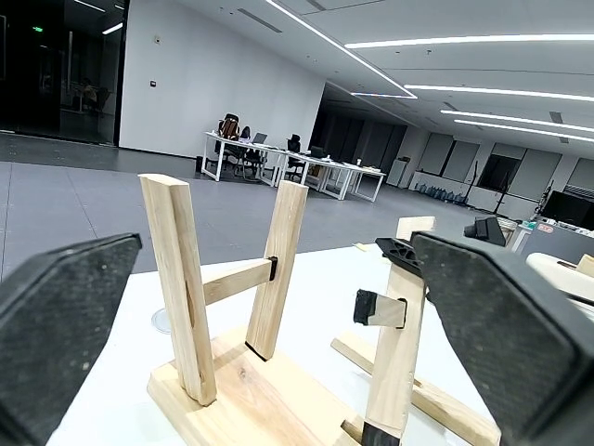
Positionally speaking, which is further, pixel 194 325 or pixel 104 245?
pixel 194 325

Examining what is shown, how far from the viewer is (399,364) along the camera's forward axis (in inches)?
10.21

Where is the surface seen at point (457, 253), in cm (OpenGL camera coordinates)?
(4.6, -0.5, -7.9)

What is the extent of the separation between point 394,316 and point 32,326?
0.844ft

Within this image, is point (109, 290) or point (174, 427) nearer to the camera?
point (109, 290)

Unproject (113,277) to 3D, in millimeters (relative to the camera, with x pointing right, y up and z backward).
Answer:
(-56, -14, -88)

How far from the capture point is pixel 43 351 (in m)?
0.065

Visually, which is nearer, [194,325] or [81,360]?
[81,360]

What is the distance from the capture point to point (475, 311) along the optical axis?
73 millimetres

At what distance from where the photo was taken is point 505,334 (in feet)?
0.216

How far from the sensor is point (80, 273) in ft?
0.244

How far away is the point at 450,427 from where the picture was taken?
1.144 feet

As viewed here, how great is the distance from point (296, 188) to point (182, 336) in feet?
0.563

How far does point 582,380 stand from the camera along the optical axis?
0.170 ft

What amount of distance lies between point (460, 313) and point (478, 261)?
1.6cm

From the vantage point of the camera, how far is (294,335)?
1.484 ft

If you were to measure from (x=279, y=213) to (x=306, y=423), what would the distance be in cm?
21.4
